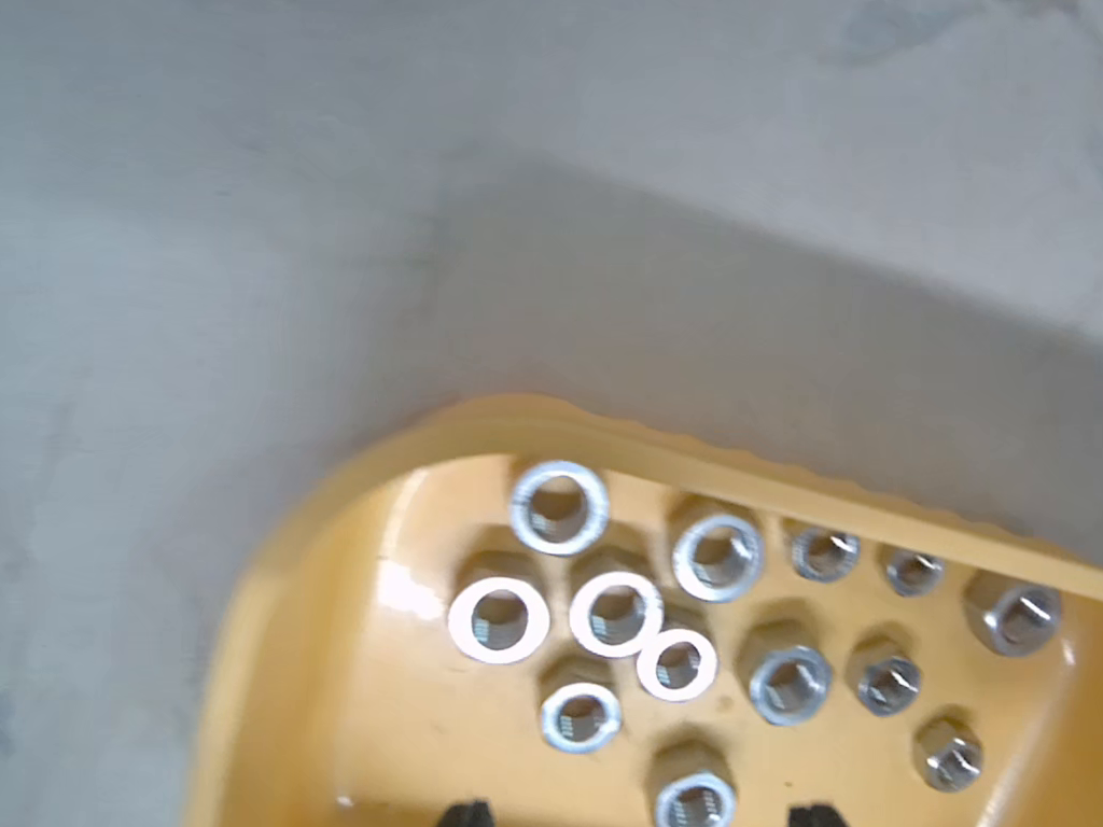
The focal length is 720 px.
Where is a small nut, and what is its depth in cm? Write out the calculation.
Position in the image: (783, 658)
Opposite edges: (778, 623), (798, 723)
Apparent span = sqrt((798 - 778)**2 + (723 - 623)**2) = 102 px
Real span ~ 2.7 cm
Distance from the camera = focal length * real span / apparent span = 720 * 2.7 / 102 = 19.1 cm
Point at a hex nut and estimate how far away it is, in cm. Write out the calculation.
Position in the image: (497, 618)
Opposite edges: (498, 554), (498, 663)
Apparent span = 663 - 554 = 109 px
Real span ~ 2.6 cm
Distance from the camera = focal length * real span / apparent span = 720 * 2.6 / 109 = 17.2 cm
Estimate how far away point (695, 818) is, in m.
0.21
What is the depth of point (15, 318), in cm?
15.6
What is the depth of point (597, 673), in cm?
19.7
